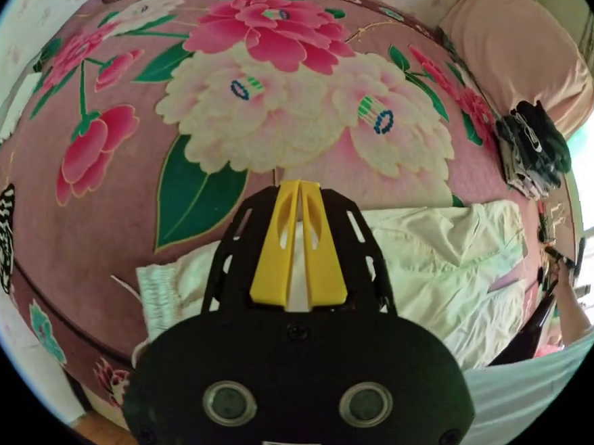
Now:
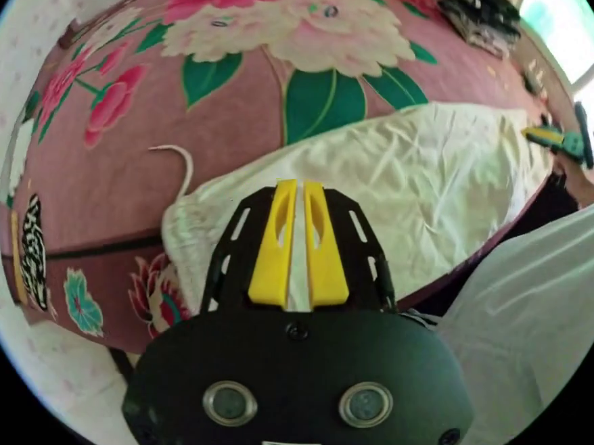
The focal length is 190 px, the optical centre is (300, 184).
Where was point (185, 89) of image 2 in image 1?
[159, 207]
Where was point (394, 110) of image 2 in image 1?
hidden
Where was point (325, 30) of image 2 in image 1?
[366, 164]
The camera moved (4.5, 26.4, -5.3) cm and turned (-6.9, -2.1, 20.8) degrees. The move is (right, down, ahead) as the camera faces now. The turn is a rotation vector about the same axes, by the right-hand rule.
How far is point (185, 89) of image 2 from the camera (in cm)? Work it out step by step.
Match in image 1: (159, 207)
Lens distortion: too large to triangulate
Depth by eye ≈ 30.8 cm
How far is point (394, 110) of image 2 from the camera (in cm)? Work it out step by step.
Match in image 1: hidden, so can't triangulate
Depth by eye ≈ 31.0 cm
